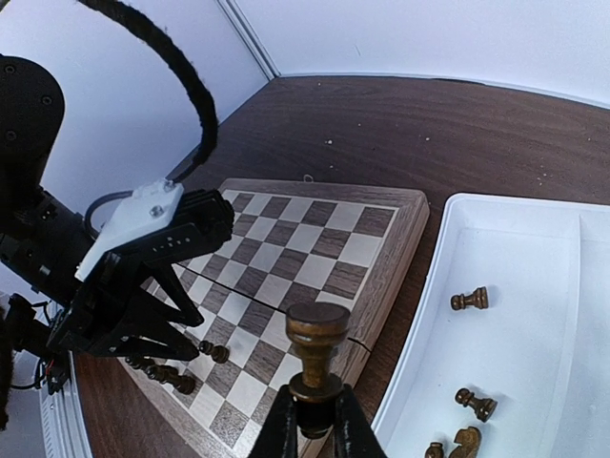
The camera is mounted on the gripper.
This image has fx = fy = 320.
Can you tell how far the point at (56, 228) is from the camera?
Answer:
151 millimeters.
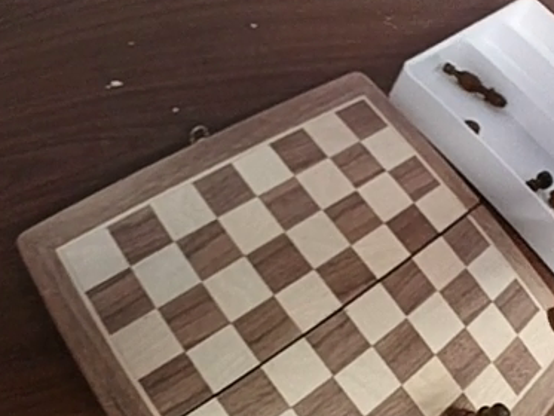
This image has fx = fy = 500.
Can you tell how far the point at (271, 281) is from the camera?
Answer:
293 millimeters.
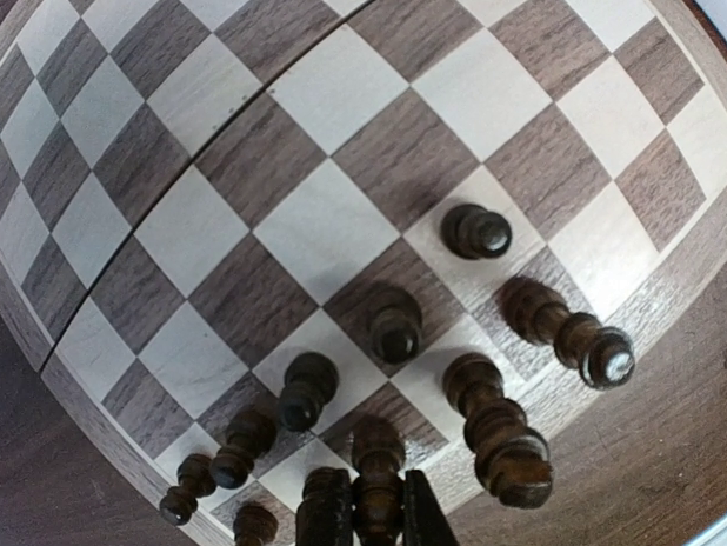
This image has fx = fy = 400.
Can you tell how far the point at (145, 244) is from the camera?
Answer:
113 millimeters.
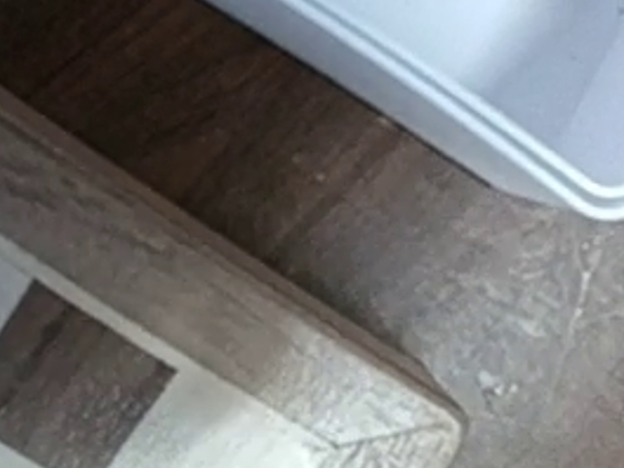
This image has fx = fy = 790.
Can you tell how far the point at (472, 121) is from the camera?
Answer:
122 millimeters.
